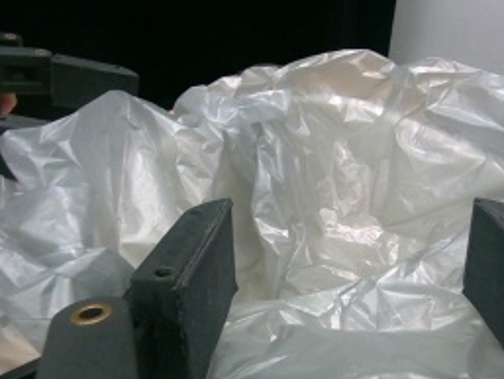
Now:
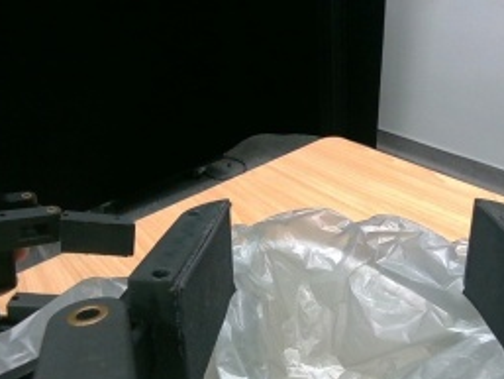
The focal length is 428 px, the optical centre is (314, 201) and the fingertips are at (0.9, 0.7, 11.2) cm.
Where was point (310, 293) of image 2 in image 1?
[347, 151]
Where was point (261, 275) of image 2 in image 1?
[297, 128]
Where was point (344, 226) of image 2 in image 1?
[388, 71]
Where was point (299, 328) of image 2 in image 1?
[335, 188]
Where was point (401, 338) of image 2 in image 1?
[452, 193]
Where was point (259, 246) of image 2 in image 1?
[292, 96]
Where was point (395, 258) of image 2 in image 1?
[448, 102]
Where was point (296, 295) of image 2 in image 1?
[332, 153]
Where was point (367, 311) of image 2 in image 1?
[415, 163]
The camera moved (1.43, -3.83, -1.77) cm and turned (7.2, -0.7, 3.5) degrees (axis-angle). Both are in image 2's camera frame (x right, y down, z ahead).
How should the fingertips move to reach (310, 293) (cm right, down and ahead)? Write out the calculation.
Same point in image 1: (347, 151)
Lens distortion: small
Corrected for the turn = (347, 151) rotated by (-7.2, 0.7, -3.5) degrees = (351, 203)
Disparity in y = 203 - 293 = -90 px
Pixels from centre = 203 - 201 = 2 px
Depth = (focal length * move down - pixels from centre * move ahead) / disparity = (428 * (-3.83) - 2 * (-1.77)) / (-90) = (-1639.24 - (-3.54)) / (-90) = -1635.7 / (-90) = 18.2 cm
Right of the camera = (x - centre x) * depth / focal length = (310 - 314) * 18.2 / 428 = -0.2 cm
Down from the camera = (y - centre y) * depth / focal length = (293 - 201) * 18.2 / 428 = 3.9 cm
From the fingertips = (right, down, depth) - fingertips = (-0.2, 3.9, 18.2) - (0.9, 0.7, 11.2) = (-1.1, 3.2, 7.0) cm
Would closing now pinch that exact spot? no
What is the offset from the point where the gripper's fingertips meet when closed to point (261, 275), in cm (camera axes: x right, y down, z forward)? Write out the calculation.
Same point in image 1: (297, 128)
Lens distortion: small
Corrected for the turn = (297, 128) rotated by (-7.2, 0.7, -3.5) degrees = (300, 183)
Disparity in y = 183 - 275 = -92 px
Pixels from centre = 183 - 201 = -18 px
Depth = (focal length * move down - pixels from centre * move ahead) / disparity = (428 * (-3.83) - (-18) * (-1.77)) / (-92) = (-1639.24 - 31.86) / (-92) = -1671.1 / (-92) = 18.2 cm
Right of the camera = (x - centre x) * depth / focal length = (261 - 314) * 18.2 / 428 = -2.3 cm
Down from the camera = (y - centre y) * depth / focal length = (275 - 201) * 18.2 / 428 = 3.1 cm
From the fingertips = (right, down, depth) - fingertips = (-2.3, 3.1, 18.2) - (0.9, 0.7, 11.2) = (-3.2, 2.4, 7.0) cm
Would closing now pinch that exact spot? no
